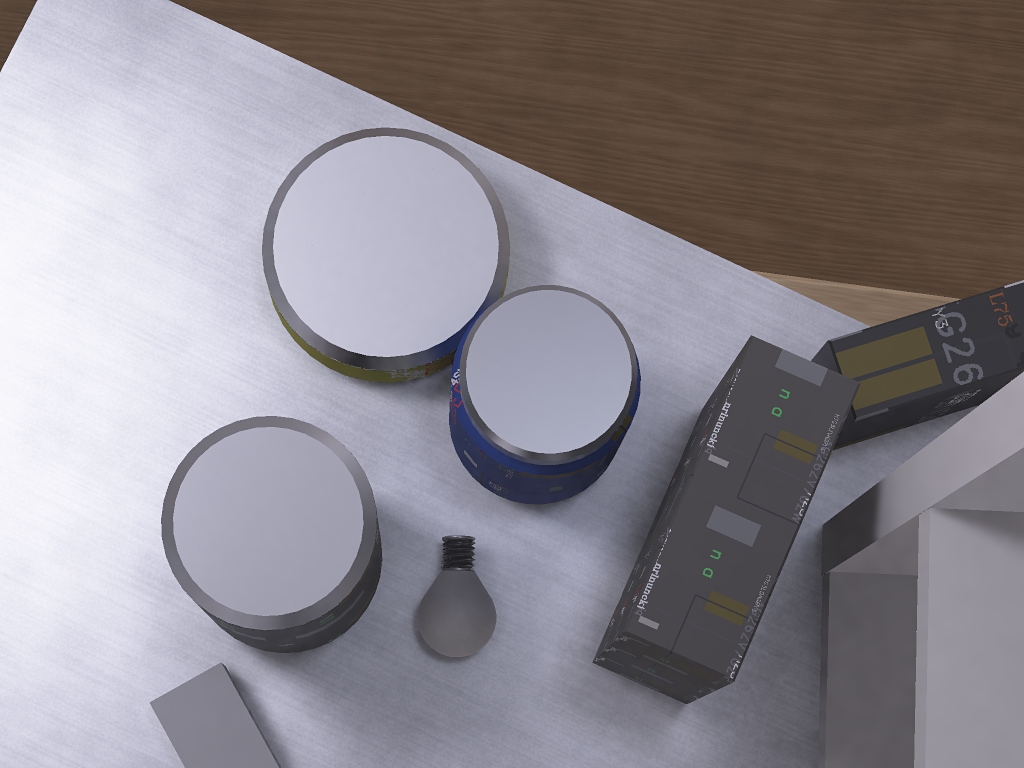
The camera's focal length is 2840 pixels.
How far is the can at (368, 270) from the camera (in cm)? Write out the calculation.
Real size ≈ 8.6 cm
Endpoints: (307, 352), (458, 151)
Apparent size = sqrt((458 - 307)^2 + (352 - 151)^2) = 251 px
Distance from the camera = focal length * real size / apparent size = 2840 * 8.6 / 251 = 97.3 cm
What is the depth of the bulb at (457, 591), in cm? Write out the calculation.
Real size ≈ 4.1 cm
Endpoints: (457, 535), (457, 656)
Apparent size = 656 - 535 = 121 px
Distance from the camera = focal length * real size / apparent size = 2840 * 4.1 / 121 = 96.2 cm
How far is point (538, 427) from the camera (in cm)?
88.8
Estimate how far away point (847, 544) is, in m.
0.932
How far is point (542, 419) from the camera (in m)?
0.888
